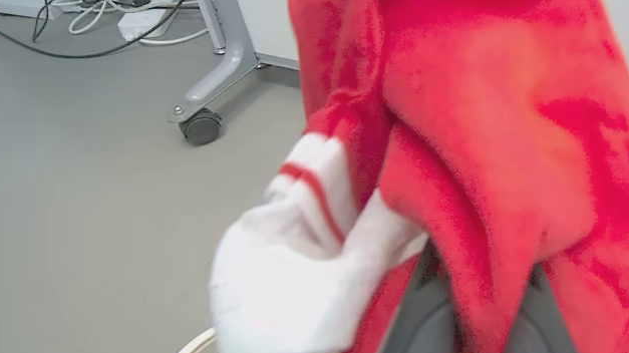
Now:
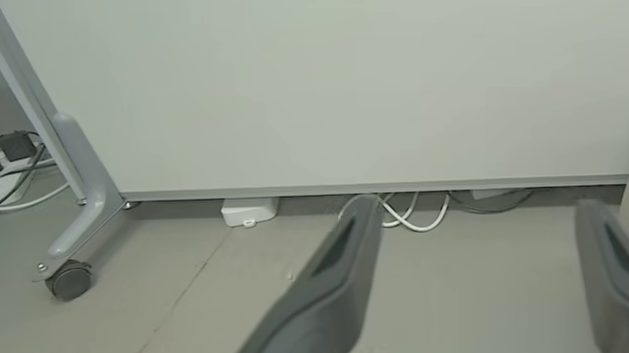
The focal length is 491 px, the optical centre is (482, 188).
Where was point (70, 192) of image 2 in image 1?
[208, 38]
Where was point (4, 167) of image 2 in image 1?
[151, 1]
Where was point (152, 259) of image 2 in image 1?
[275, 125]
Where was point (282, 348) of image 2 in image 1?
on the gripper
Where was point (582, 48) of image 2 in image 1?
out of view
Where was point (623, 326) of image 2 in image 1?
on the gripper
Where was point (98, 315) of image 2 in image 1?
[221, 168]
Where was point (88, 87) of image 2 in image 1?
out of view
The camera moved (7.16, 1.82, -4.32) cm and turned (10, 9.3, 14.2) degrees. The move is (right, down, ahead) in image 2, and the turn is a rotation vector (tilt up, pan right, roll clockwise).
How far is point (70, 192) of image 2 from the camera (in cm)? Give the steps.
Match in image 1: (208, 38)
Lens distortion: too large to triangulate
Depth by eye ≈ 102.9 cm
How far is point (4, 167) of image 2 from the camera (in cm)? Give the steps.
Match in image 1: (151, 1)
Lens distortion: too large to triangulate
Depth by eye ≈ 109.1 cm
